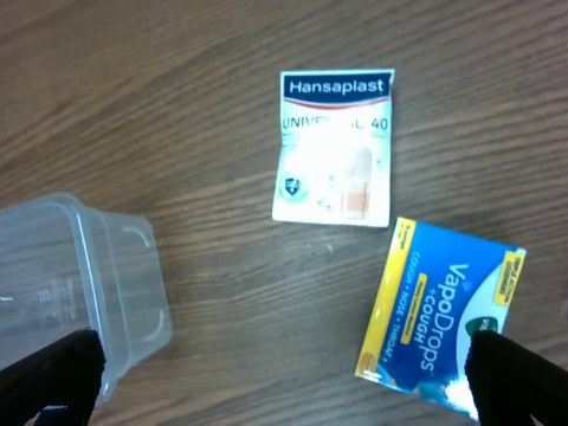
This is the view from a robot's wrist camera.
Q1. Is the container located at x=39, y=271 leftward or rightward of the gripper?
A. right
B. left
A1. B. left

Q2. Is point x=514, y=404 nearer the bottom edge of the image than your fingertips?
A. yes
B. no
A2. A. yes

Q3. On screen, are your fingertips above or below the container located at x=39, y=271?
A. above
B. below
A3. B. below

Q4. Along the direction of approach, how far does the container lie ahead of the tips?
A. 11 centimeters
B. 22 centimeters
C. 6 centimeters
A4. B. 22 centimeters

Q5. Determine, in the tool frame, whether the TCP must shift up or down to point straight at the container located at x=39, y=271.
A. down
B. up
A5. A. down

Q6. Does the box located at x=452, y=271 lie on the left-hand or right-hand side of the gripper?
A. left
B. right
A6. B. right

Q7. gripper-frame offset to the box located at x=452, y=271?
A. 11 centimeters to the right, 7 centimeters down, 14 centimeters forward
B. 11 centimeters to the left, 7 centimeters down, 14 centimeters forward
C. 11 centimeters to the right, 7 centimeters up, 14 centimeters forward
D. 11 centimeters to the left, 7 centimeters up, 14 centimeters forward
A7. A. 11 centimeters to the right, 7 centimeters down, 14 centimeters forward

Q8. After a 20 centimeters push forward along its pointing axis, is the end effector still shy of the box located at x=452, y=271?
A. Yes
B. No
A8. B. No

